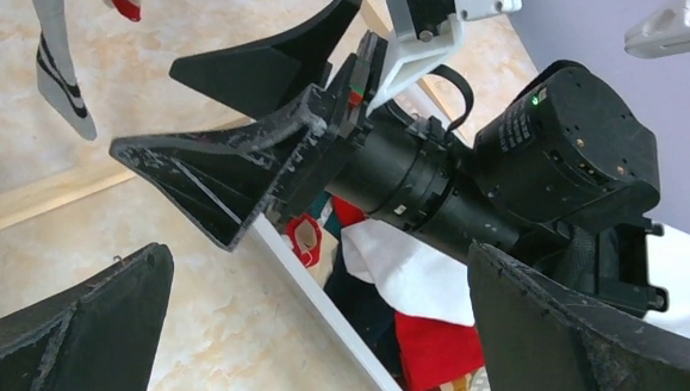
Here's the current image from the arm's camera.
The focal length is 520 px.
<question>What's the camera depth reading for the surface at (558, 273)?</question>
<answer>259 mm</answer>
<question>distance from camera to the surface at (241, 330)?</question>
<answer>491 mm</answer>
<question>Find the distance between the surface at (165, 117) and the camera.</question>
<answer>545 mm</answer>
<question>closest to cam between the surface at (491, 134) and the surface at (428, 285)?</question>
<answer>the surface at (491, 134)</answer>
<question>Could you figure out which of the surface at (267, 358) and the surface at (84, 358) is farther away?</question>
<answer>the surface at (267, 358)</answer>
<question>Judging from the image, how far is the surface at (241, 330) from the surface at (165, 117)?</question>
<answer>240 mm</answer>
